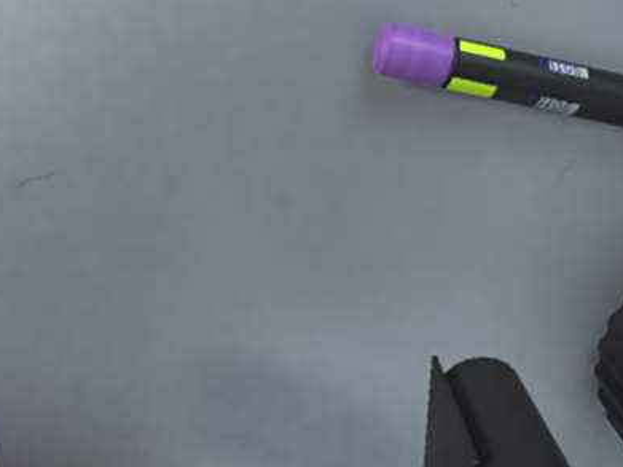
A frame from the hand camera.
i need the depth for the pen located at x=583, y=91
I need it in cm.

10.1 centimetres.

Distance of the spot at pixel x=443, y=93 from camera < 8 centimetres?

No.

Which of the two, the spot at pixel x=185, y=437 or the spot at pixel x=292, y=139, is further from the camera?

The spot at pixel x=185, y=437.

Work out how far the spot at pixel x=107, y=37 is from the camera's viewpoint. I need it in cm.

10.2 centimetres.

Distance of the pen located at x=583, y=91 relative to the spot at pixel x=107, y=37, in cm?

7.3 centimetres.

